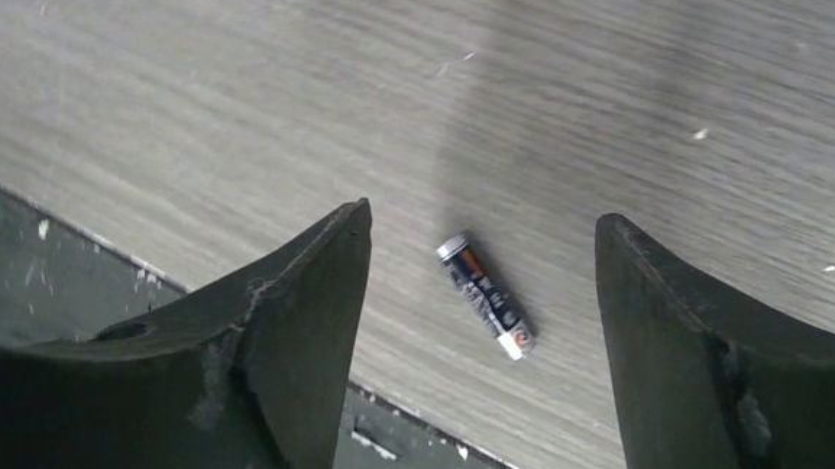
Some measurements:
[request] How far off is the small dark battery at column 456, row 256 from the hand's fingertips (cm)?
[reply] The small dark battery at column 456, row 256 sits 5.0 centimeters from the gripper's fingertips.
